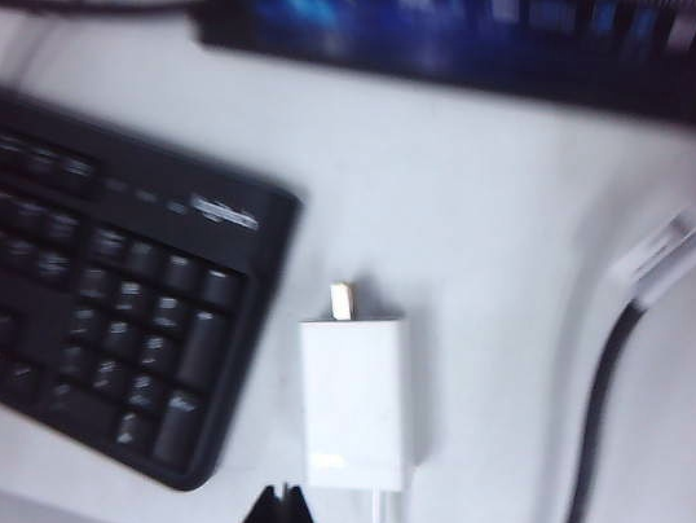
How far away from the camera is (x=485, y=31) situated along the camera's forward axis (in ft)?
0.790

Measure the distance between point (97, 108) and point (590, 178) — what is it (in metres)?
0.228

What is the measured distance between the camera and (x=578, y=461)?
0.776 feet

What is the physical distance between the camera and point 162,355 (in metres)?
0.262

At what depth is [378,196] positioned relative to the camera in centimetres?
26.0

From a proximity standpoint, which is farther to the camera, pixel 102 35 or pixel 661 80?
pixel 102 35

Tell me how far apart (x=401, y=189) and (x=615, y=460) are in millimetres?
142

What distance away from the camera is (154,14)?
0.280 metres

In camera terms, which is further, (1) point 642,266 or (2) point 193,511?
(2) point 193,511

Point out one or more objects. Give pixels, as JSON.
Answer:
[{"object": "thin white cord", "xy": [379, 522]}]

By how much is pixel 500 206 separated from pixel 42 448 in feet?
0.835

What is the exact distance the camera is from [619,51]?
230 mm

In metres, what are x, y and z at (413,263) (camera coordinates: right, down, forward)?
(0.029, 0.001, 0.258)

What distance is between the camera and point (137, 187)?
0.863 feet

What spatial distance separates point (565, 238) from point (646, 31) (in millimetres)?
83

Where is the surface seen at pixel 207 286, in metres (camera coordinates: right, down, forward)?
(-0.062, 0.011, 0.257)

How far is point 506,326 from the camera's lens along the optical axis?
250mm
